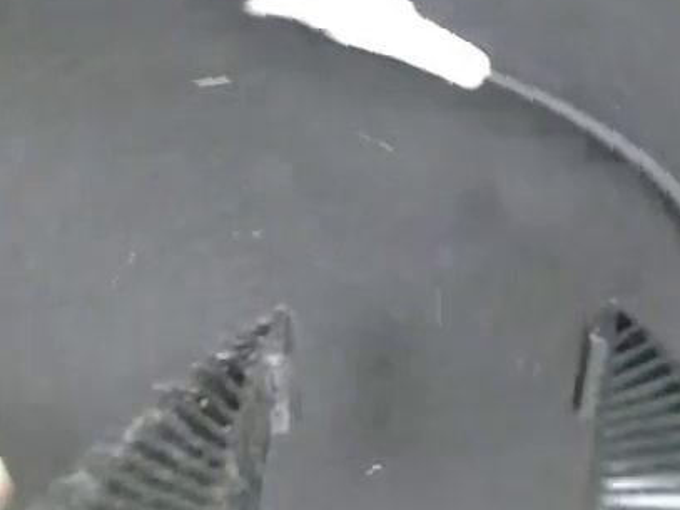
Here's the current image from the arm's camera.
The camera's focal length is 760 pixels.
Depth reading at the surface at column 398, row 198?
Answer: 16.4 cm
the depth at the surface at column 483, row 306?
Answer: 17.9 cm
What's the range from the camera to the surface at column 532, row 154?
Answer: 16.4 cm
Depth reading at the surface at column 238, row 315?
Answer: 17.0 cm
